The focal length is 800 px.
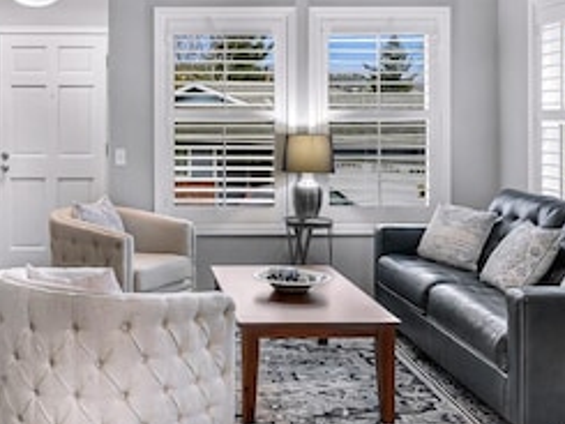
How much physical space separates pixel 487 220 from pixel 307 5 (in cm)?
195

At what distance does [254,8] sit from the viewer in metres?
5.60

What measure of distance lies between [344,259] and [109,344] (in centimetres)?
328

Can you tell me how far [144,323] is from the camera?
2.78 m

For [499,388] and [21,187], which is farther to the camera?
[21,187]

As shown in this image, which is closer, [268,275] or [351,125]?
[268,275]

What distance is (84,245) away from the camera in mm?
4693

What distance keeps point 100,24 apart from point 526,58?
340cm

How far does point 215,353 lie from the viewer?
3.04 m

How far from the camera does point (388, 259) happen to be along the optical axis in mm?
5129

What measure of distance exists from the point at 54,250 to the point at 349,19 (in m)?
2.63

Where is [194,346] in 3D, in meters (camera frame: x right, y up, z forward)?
(-0.33, -0.48, 2.94)

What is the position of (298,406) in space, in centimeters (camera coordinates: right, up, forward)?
(6, -89, 386)

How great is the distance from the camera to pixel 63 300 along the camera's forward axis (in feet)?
9.00

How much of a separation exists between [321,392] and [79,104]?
366 cm

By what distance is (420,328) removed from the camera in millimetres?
4514

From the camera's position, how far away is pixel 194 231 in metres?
5.47

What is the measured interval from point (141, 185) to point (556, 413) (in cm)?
319

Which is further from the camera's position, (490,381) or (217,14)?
(217,14)

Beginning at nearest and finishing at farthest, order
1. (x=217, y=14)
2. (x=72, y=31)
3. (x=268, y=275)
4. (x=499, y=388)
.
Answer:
(x=499, y=388) < (x=268, y=275) < (x=217, y=14) < (x=72, y=31)

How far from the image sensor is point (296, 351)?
4.75 metres

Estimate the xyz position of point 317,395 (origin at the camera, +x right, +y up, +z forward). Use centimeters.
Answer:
(15, -88, 403)

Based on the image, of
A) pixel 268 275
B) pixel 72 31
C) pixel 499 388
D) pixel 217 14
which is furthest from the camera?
pixel 72 31
